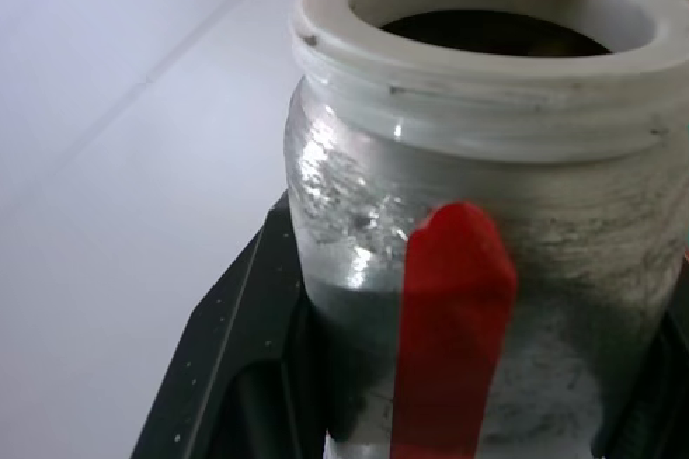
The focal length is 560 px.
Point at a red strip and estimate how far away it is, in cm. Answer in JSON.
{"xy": [463, 347], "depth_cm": 5.6}
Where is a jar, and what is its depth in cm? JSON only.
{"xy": [573, 149], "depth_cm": 5.2}
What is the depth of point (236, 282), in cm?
6.6
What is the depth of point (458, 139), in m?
0.052
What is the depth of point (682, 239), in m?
0.061
